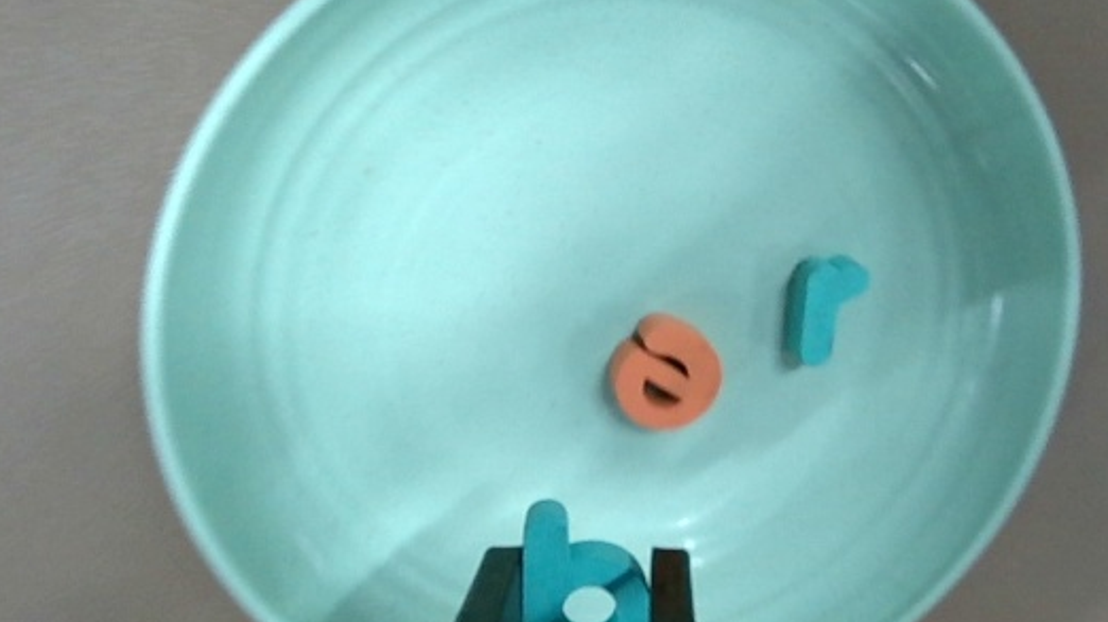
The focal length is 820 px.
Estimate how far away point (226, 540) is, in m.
0.171
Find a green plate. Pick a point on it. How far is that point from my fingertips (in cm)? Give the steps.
Where the fingertips would meet: at (590, 599), depth ≈ 16.4 cm
Green plate: at (385, 213), depth ≈ 17.5 cm
Forward = object depth - fingertip depth = 17.5 - 16.4 = 1.1 cm
Right of the fingertips ≈ -4.4 cm
Down from the fingertips ≈ -7.8 cm
Total distance = √(forward² + right² + down²) = √(1.1² + (-4.4)² + (-7.8)²) = 9.0 cm
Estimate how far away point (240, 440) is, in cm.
17.3
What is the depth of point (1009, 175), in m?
0.185
